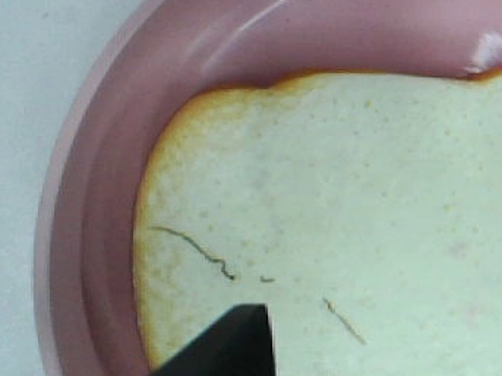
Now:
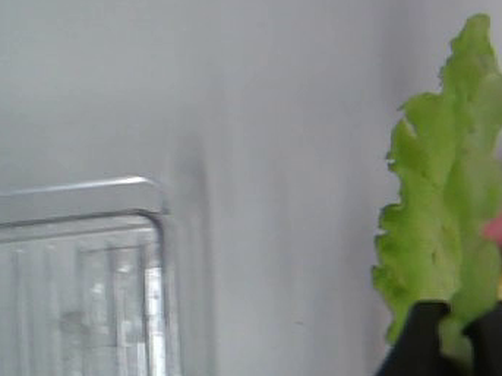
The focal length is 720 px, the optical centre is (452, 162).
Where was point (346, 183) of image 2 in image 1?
out of view
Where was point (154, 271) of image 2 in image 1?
out of view
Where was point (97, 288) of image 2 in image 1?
out of view
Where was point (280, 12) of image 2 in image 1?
out of view
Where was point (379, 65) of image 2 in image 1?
out of view
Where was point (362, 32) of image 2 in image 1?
out of view
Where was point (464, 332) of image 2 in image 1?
on the gripper
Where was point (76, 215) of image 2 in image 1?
out of view
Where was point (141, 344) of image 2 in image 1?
out of view
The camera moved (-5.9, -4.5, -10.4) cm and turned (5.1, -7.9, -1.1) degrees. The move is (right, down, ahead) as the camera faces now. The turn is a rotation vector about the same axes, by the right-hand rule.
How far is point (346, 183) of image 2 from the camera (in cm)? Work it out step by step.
In image 1: out of view, so can't triangulate
Depth ≈ 30.9 cm
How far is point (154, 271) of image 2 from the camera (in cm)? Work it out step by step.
In image 1: out of view, so can't triangulate
Depth ≈ 29.0 cm
